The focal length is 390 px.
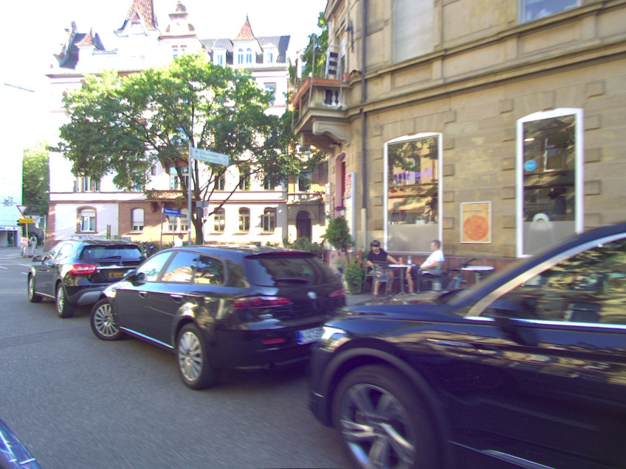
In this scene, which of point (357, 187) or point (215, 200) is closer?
point (357, 187)

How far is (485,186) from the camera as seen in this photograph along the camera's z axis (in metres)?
8.43

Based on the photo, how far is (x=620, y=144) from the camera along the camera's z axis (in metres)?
7.00

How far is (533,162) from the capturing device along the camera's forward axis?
309 inches

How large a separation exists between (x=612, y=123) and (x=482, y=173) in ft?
7.51

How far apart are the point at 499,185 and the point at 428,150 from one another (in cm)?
375

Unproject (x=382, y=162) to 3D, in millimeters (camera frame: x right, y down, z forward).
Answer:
(1762, -1786, 10007)

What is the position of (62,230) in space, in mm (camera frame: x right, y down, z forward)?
(-24506, -389, 37667)

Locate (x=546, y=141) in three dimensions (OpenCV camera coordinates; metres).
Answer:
(6.31, -2.44, 10.67)

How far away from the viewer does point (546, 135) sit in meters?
10.1

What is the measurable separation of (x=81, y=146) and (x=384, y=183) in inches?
783

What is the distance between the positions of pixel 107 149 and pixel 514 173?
2127 cm

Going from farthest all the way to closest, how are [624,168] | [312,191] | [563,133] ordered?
[312,191] → [563,133] → [624,168]

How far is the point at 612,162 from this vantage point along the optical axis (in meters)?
7.08

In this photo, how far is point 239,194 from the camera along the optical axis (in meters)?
36.5

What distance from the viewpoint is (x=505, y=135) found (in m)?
8.19

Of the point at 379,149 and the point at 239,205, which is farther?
the point at 239,205

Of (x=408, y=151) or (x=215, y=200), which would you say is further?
(x=215, y=200)

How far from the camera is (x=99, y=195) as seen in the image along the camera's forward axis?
37.5 m

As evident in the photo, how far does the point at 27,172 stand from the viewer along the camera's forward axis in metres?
65.8

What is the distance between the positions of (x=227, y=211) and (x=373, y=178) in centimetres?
2807

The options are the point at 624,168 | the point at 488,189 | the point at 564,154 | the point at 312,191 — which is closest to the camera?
the point at 624,168

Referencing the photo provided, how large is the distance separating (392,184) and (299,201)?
2572 centimetres
